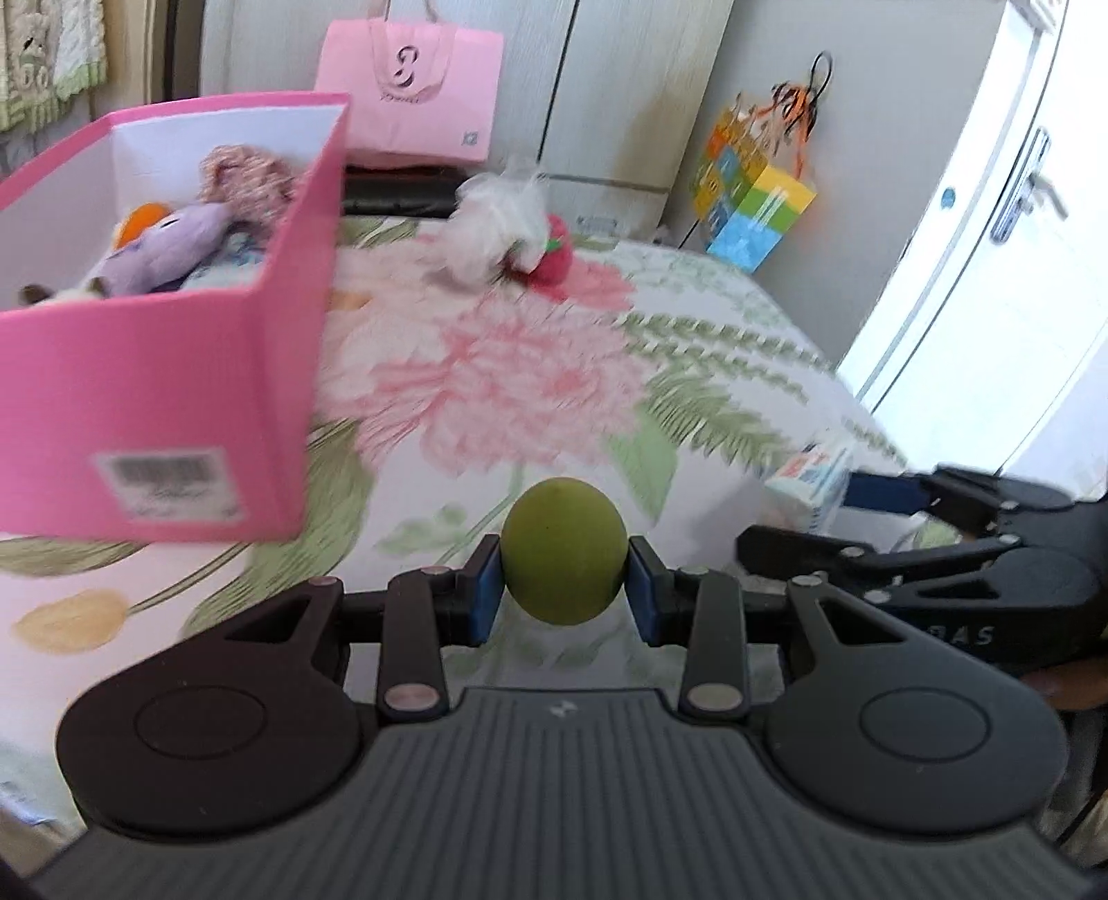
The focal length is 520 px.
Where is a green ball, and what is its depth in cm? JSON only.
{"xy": [563, 538], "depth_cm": 13.0}
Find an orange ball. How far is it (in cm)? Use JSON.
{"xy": [147, 214], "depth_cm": 25.4}
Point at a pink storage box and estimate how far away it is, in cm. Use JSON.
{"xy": [159, 417], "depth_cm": 11.6}
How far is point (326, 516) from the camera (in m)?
0.191
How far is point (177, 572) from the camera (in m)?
0.151
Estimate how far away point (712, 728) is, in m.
0.054
